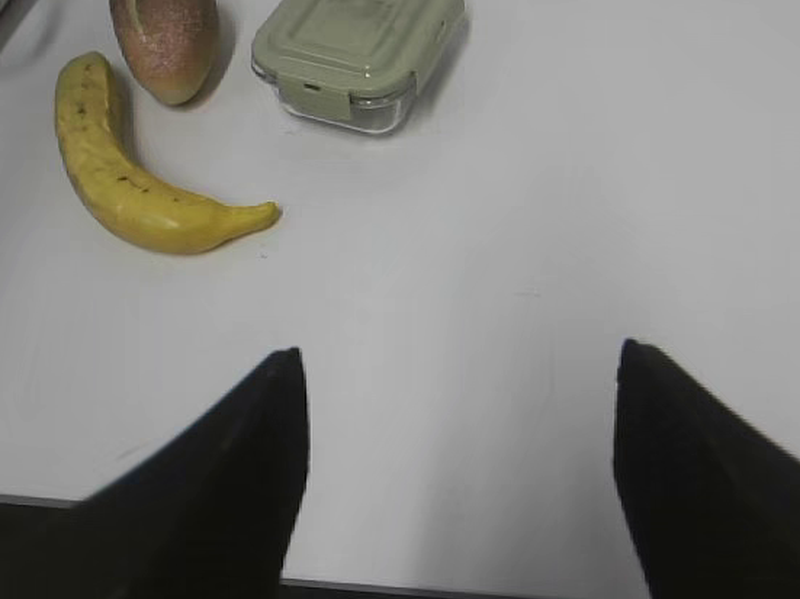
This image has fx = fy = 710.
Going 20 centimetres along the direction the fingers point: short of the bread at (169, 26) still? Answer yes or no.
yes

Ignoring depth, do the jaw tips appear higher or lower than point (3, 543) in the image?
The jaw tips are higher in the image.

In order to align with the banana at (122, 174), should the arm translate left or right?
I'd say left.

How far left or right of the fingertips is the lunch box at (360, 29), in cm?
Estimate: 5.4 centimetres to the left.

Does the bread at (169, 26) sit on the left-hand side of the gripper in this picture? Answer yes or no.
yes

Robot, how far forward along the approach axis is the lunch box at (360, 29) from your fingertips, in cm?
35.0 centimetres along the approach axis.

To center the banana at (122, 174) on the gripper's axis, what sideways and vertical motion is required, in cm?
Move 17.9 centimetres to the left and 5.2 centimetres down.

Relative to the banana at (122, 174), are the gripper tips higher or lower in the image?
In the image, the gripper tips appear lower than the banana at (122, 174).

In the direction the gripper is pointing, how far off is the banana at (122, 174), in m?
Approx. 0.278 metres.

